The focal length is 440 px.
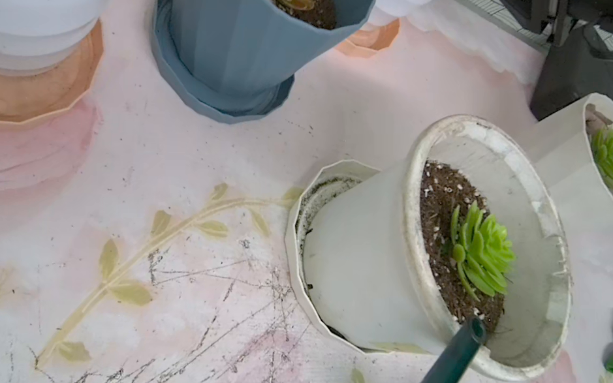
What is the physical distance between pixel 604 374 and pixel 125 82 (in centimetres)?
67.4

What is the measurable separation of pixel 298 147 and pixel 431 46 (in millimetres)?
281

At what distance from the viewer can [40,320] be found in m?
0.257

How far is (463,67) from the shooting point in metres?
0.626

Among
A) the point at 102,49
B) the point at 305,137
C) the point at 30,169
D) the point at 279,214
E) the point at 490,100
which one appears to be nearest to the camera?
the point at 30,169

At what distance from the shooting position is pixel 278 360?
345mm

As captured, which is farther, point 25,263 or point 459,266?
point 459,266

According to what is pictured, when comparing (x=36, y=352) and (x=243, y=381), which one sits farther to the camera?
(x=243, y=381)

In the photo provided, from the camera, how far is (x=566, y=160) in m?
0.494

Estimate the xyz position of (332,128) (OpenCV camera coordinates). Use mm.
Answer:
(23, -59, 449)

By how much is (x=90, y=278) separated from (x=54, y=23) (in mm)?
150

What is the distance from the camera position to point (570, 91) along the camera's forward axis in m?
0.660

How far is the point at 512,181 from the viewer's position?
14.53 inches

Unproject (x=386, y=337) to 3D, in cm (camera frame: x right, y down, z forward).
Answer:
(5.6, 9.9, 32.5)

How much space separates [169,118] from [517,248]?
0.970ft

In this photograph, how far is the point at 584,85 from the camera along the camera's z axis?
67.6 cm

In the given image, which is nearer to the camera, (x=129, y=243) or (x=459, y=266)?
(x=129, y=243)

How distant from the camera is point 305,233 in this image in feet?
1.282

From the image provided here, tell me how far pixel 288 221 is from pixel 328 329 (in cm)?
9.2

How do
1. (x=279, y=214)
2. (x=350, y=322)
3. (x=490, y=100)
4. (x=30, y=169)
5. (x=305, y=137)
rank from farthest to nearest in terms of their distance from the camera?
1. (x=490, y=100)
2. (x=305, y=137)
3. (x=279, y=214)
4. (x=350, y=322)
5. (x=30, y=169)

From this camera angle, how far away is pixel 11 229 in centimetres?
26.1

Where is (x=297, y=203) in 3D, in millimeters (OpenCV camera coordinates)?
(-10, 10, 391)

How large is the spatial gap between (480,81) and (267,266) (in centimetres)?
43.6
